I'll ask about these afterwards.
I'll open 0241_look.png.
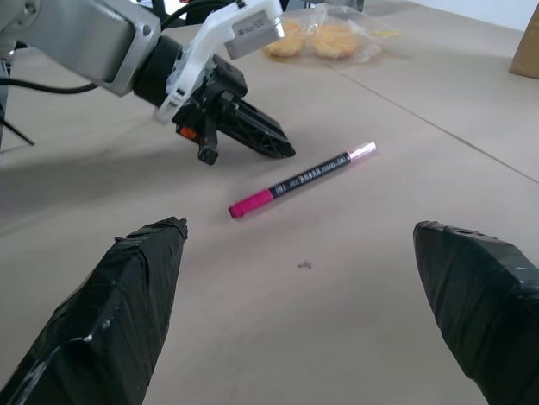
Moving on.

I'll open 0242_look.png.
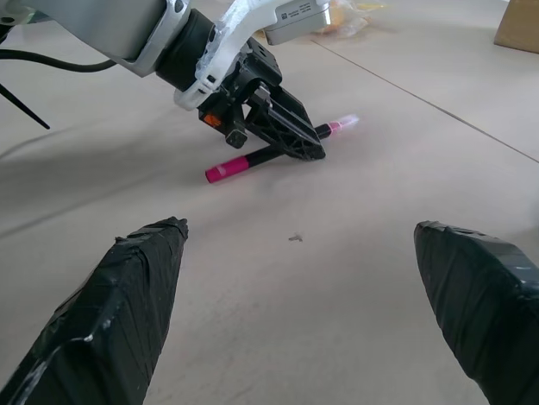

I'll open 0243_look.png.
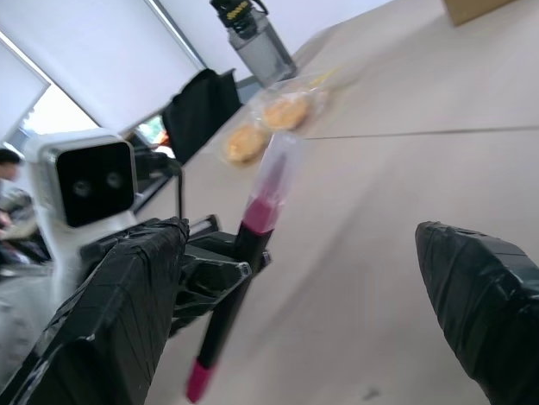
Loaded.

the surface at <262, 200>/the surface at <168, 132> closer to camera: The surface at <262, 200>.
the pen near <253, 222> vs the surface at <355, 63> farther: The surface at <355, 63>.
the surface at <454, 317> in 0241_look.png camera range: 3 inches.
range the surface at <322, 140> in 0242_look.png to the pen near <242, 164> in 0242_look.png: 3 inches.
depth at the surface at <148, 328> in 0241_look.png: 3 inches.
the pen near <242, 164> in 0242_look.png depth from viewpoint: 10 inches.
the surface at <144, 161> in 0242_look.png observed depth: 11 inches.
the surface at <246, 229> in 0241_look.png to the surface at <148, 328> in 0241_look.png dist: 6 inches.
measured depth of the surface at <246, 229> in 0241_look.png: 9 inches.
